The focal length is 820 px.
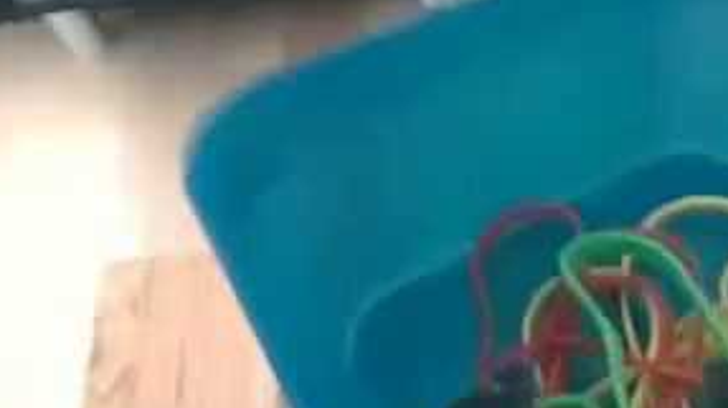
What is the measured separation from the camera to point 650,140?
0.191 m

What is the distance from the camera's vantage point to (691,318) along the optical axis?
0.539ft

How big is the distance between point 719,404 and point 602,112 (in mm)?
103

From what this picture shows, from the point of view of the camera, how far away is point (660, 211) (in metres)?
0.184

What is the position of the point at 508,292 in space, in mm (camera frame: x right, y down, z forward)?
(33, 20, 182)

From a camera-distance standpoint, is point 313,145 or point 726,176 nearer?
point 313,145

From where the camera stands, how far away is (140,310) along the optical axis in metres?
0.209

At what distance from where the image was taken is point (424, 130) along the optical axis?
16.9 centimetres

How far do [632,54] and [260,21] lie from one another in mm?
127

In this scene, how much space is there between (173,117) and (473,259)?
0.103 m

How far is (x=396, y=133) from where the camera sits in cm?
16.8

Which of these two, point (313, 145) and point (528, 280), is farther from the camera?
point (528, 280)

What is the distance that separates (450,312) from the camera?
184 millimetres

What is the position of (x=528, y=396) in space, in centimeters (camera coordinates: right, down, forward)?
(1.9, 2.2, 9.1)

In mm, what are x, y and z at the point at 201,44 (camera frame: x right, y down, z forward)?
(-46, -47, 264)

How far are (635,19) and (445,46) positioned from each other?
4.5 centimetres

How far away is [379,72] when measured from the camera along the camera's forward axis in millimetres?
158

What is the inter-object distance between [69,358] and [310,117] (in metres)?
0.090

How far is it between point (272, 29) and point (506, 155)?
0.354 ft

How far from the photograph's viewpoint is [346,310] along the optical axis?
7.40 inches
